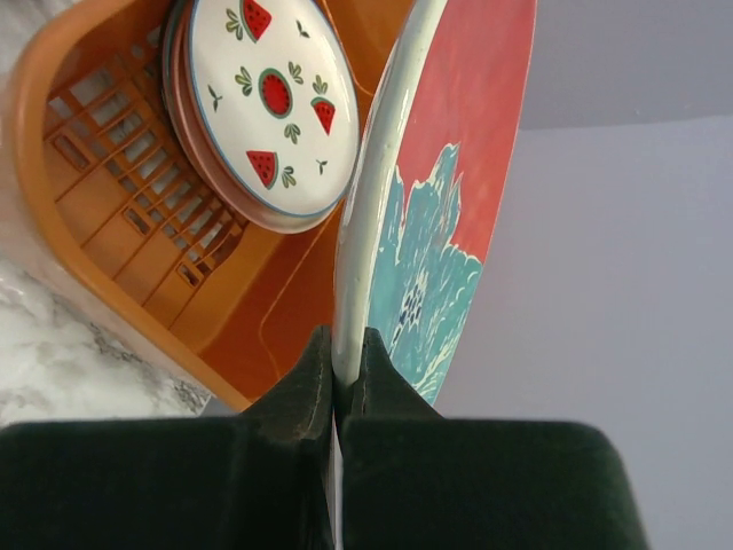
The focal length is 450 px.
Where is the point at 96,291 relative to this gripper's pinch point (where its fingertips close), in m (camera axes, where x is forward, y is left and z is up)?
(0.032, 0.105, 0.014)

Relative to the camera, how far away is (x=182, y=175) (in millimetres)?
378

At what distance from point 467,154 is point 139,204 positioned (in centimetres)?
25.9

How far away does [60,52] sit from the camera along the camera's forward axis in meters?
0.163

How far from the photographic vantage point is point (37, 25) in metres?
0.296

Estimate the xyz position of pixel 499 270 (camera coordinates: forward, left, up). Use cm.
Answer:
(45.3, -13.1, 0.6)

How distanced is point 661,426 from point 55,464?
385 millimetres

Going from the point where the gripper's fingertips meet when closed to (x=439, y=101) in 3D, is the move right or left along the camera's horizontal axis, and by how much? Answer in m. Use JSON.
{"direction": "right", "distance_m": 0.033}

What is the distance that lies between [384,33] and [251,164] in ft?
0.685

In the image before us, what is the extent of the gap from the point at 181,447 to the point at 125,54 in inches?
14.95

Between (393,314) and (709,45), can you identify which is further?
(709,45)

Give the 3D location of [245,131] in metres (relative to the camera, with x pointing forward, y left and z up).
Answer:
(0.353, 0.098, 0.115)

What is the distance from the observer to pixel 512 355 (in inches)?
15.66

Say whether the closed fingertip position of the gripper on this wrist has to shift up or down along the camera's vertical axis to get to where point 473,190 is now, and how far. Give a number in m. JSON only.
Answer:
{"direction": "up", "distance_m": 0.067}

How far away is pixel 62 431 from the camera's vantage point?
34 mm

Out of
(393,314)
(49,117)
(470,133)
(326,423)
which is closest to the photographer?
(326,423)

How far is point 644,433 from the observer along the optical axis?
0.325 metres

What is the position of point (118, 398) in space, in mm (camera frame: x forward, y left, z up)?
(368, 207, -100)

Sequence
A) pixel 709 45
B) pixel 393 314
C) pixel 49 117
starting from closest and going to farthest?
pixel 393 314 → pixel 49 117 → pixel 709 45

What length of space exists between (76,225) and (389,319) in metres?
0.251

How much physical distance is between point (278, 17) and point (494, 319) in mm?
332

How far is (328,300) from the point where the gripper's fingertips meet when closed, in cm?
26.5

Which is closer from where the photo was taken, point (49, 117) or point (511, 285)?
point (49, 117)

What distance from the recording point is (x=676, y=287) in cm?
37.6

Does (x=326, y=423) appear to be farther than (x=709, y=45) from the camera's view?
No

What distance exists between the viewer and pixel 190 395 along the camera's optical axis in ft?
1.407

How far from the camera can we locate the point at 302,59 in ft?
1.359
